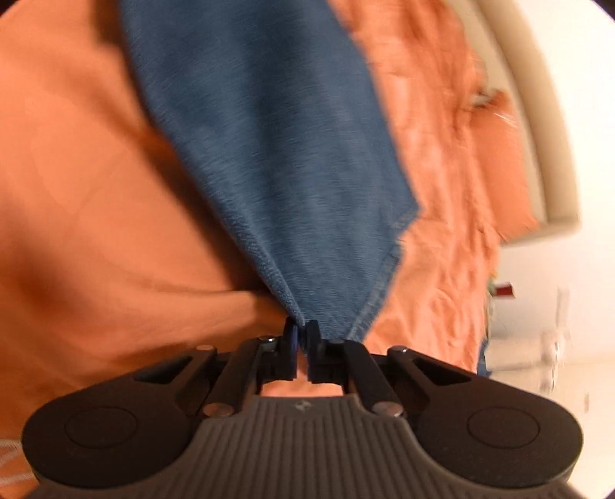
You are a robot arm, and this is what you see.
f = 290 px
<question>From this vantage point, how far off is the point at (388, 106)?
A) 71.8 centimetres
B) 18.4 centimetres
C) 9.3 centimetres
D) 36.3 centimetres</question>
<answer>D</answer>
<question>Can you estimate how far the point at (388, 106) is from the point at (501, 361)?
A) 298.8 centimetres
B) 206.0 centimetres
C) 142.0 centimetres</question>
<answer>C</answer>
<question>So how far away from us is the point at (399, 76) in this picture?
A) 43.4 centimetres
B) 5.1 centimetres
C) 10.4 centimetres
D) 21.3 centimetres</question>
<answer>A</answer>
<question>What is the distance between the camera and the point at (478, 324)?
A) 61.6 centimetres
B) 106.9 centimetres</question>
<answer>A</answer>
<question>Please give distance of the point at (179, 389) from the point at (257, 293).
A) 19.4 centimetres
B) 5.8 centimetres
C) 8.7 centimetres
D) 13.0 centimetres</question>
<answer>C</answer>
<question>Camera-to-point at (257, 293) range?
A) 4.1 centimetres
B) 7.7 centimetres
C) 14.6 centimetres
D) 2.1 centimetres</question>
<answer>C</answer>
<question>Could you check which is nearer to the camera, the point at (501, 361) or the point at (442, 212)?
A) the point at (442, 212)
B) the point at (501, 361)</question>
<answer>A</answer>
